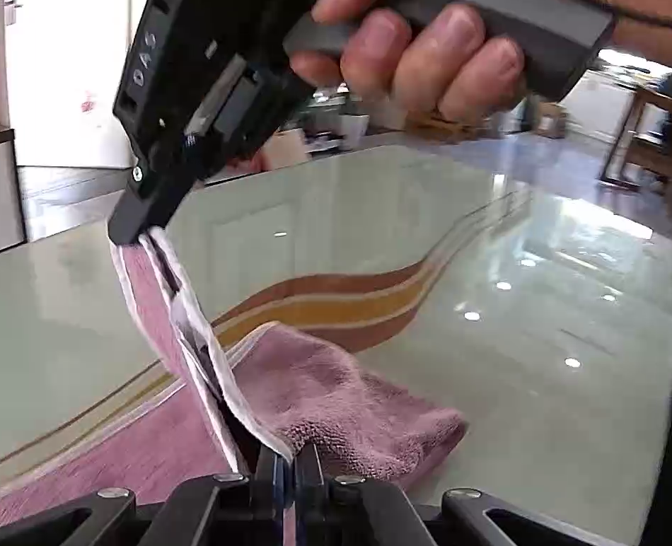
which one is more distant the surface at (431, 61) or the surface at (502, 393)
the surface at (502, 393)
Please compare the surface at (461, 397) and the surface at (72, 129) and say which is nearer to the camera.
the surface at (461, 397)
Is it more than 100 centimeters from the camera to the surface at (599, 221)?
no
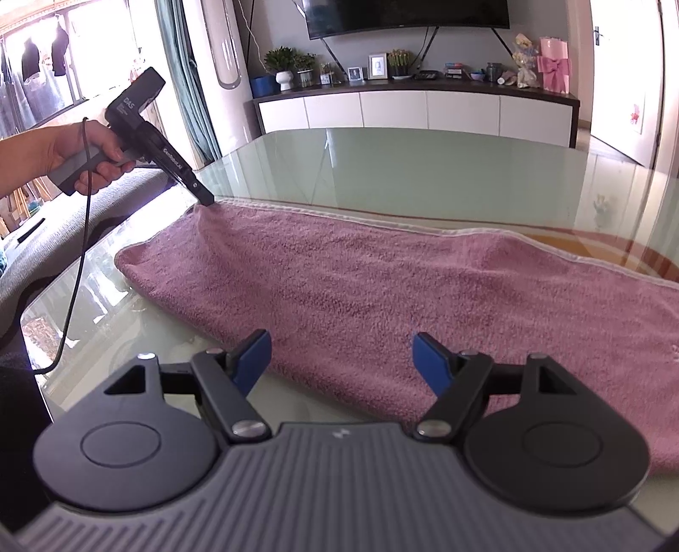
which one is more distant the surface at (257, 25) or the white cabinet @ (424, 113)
the surface at (257, 25)
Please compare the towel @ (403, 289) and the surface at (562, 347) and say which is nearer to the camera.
the surface at (562, 347)
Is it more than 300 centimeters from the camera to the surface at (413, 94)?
no
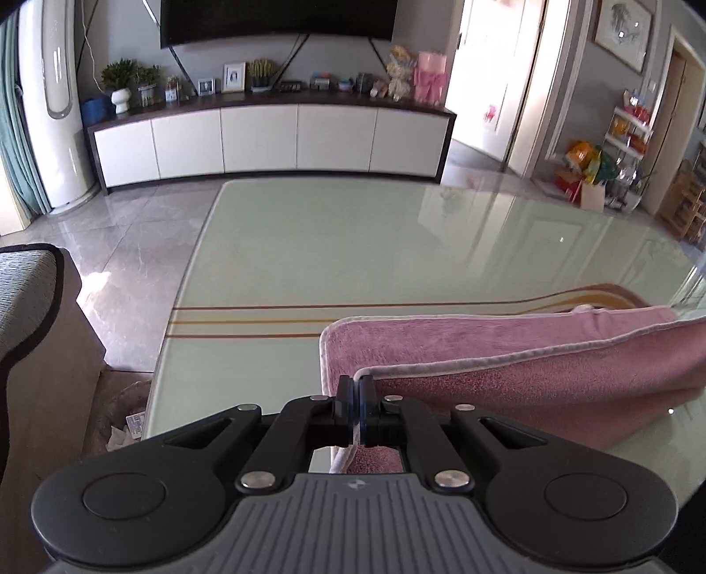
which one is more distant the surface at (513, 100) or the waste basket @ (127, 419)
the surface at (513, 100)
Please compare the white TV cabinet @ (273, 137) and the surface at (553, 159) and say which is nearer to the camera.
the white TV cabinet @ (273, 137)
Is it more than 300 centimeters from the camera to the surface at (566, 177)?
no
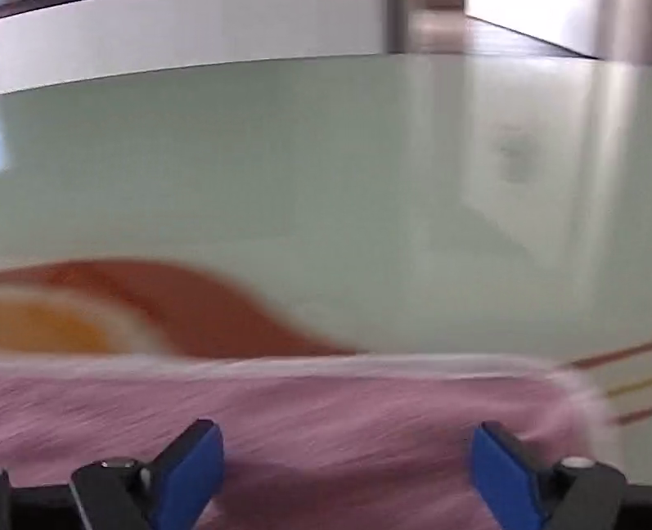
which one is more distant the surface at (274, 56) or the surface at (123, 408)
the surface at (274, 56)
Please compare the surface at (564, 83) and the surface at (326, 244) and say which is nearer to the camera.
the surface at (326, 244)
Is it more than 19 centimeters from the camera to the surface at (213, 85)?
yes
